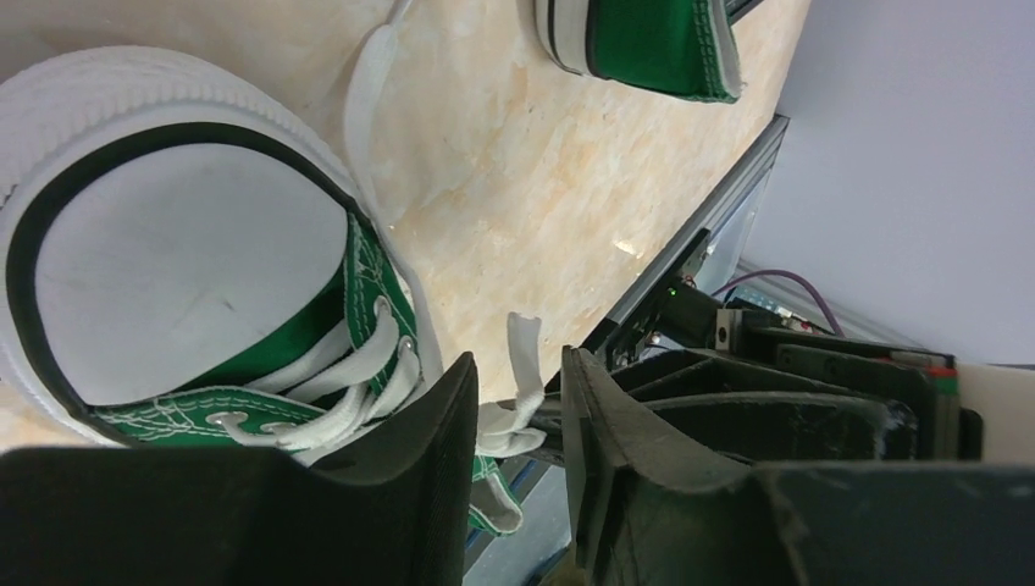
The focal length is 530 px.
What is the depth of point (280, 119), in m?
0.117
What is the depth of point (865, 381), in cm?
13.1
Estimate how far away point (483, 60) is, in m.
0.202
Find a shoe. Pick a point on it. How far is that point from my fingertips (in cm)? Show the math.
Where the fingertips would meet: pixel (526, 362), depth ≈ 14.9 cm
Shoe: pixel (656, 45), depth ≈ 19.6 cm
Ahead = object depth - fingertip depth = 19.6 - 14.9 = 4.7 cm
Right of the fingertips ≈ 4.8 cm
Down from the fingertips ≈ -11.2 cm
Total distance = sqrt(ahead^2 + right^2 + down^2) = sqrt(4.7^2 + 4.8^2 + (-11.2)^2) = 13.1 cm
